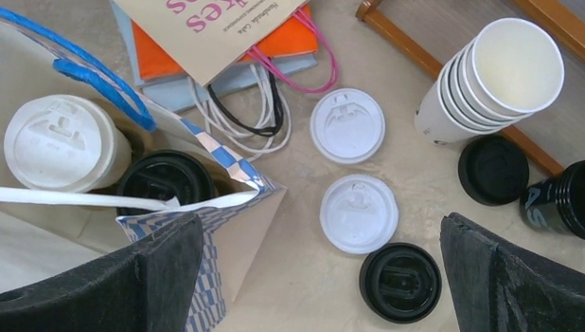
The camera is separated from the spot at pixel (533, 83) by 34.7 cm.
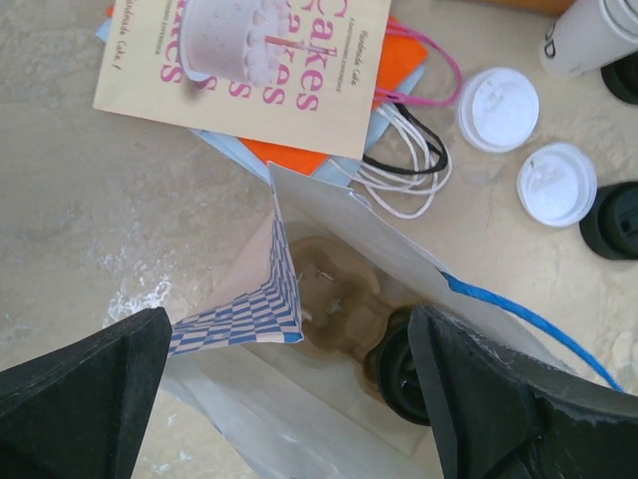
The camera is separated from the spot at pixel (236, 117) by 42.6 cm.
